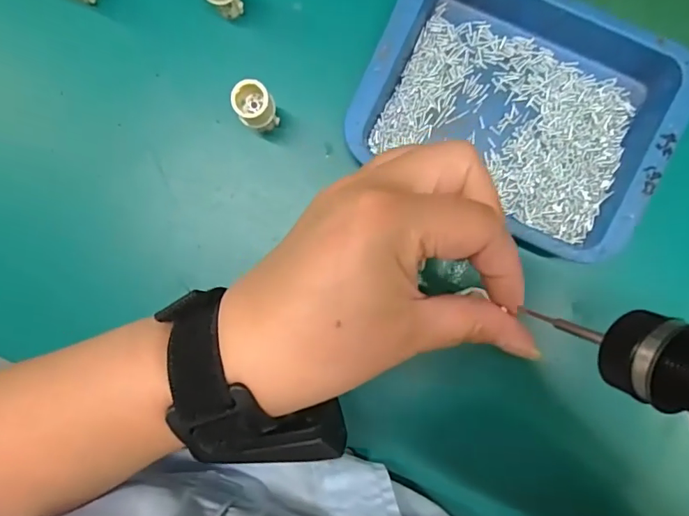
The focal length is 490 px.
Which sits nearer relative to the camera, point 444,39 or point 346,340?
point 346,340

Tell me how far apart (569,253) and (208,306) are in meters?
0.185

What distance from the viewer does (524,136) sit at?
283 millimetres

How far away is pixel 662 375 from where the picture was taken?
13.1 centimetres

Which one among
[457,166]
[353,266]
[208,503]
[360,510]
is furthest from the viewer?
[360,510]

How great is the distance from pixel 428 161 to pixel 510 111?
123 mm

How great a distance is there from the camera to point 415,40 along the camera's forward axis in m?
0.284

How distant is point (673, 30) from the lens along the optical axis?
0.950ft

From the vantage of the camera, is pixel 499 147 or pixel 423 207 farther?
pixel 499 147

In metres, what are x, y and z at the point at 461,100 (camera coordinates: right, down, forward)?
(0.064, -0.087, 0.285)

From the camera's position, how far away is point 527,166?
282mm

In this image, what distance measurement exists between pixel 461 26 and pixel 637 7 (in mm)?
97

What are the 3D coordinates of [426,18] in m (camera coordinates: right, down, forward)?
(0.044, -0.132, 0.284)

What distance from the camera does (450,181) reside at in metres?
0.187

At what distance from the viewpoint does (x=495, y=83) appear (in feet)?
0.931

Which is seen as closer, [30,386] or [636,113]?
[30,386]

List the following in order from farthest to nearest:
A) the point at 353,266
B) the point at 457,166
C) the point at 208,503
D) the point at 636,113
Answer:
the point at 636,113 > the point at 208,503 > the point at 457,166 > the point at 353,266

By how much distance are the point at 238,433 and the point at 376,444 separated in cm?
13.1

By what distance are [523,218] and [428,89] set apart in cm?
8.9

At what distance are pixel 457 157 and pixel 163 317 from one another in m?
0.130

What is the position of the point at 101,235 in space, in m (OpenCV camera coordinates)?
(-0.564, -0.053, 1.113)

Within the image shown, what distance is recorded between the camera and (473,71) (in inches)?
11.19

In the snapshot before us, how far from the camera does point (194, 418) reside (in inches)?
7.00
